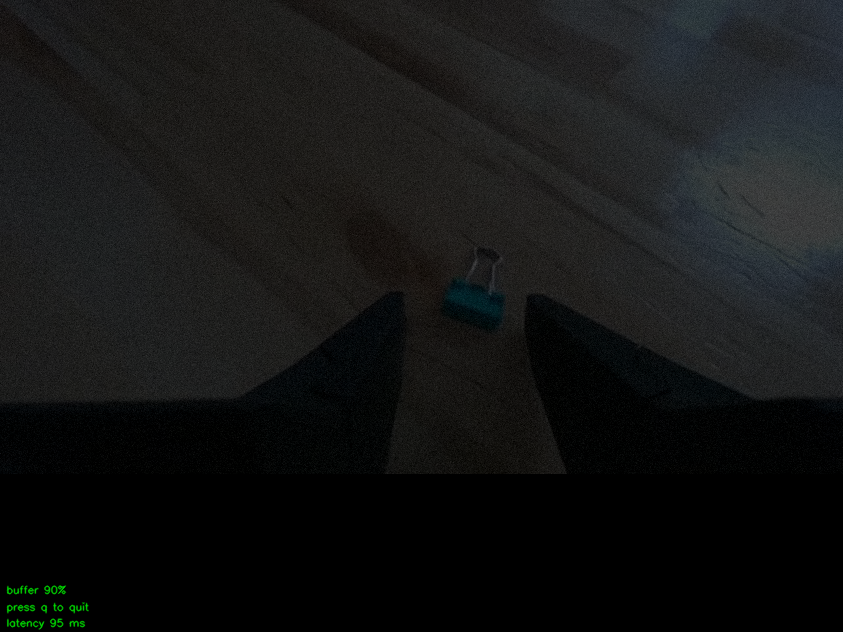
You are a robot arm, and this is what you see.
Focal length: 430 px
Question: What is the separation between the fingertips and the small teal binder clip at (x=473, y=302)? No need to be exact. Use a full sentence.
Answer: The small teal binder clip at (x=473, y=302) sits 3mm from the gripper's fingertips.

